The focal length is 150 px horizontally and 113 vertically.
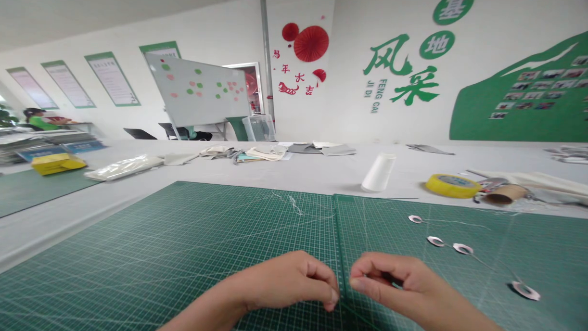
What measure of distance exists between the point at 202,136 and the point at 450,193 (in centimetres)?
470.6

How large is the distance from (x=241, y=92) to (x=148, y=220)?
290.6cm

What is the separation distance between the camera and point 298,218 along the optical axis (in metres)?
0.387

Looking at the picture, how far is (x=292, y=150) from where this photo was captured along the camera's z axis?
0.950 meters

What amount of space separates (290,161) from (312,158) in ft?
0.414

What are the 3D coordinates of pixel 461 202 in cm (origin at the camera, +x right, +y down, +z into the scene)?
(49.9, 14.7, 48.5)

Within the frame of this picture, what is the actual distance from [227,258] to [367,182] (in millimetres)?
469

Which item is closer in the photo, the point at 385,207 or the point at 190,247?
the point at 190,247

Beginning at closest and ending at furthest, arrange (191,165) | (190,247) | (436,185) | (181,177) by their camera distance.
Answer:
1. (190,247)
2. (436,185)
3. (181,177)
4. (191,165)

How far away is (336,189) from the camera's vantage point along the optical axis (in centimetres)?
52.9

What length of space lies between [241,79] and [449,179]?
120.64 inches

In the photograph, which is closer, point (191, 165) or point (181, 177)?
point (181, 177)

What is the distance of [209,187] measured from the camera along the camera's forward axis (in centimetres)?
54.0

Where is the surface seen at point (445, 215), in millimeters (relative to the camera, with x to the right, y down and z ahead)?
(397, 172, 423)

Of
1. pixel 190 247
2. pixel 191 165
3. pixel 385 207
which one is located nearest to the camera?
pixel 190 247

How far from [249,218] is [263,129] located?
8.548 feet

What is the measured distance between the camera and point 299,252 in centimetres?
20.0

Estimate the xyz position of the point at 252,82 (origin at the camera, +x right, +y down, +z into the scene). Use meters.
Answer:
(-0.814, -2.137, 2.834)

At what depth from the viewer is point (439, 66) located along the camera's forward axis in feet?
7.382

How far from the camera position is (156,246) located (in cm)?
30.5

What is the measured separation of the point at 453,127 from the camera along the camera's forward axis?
2836 mm

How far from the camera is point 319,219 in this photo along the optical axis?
0.385 meters
